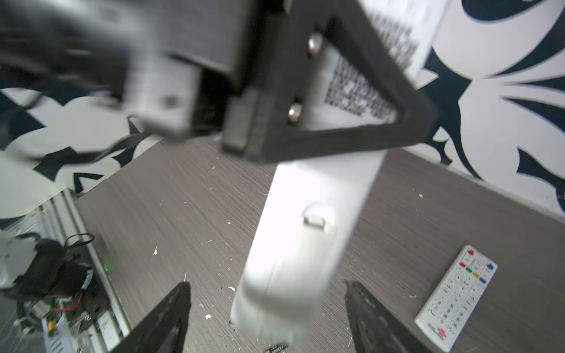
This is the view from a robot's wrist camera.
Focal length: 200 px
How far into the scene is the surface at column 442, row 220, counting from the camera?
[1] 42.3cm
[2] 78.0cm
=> 1
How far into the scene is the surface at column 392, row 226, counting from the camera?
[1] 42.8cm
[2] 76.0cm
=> 1
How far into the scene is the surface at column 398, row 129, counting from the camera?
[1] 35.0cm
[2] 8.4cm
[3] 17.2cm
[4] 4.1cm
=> 2
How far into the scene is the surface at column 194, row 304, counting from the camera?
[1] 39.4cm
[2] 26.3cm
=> 1
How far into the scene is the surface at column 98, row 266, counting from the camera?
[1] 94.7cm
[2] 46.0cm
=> 2
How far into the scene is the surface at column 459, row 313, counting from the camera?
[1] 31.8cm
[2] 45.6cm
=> 1
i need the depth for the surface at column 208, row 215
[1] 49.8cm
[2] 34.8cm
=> 1
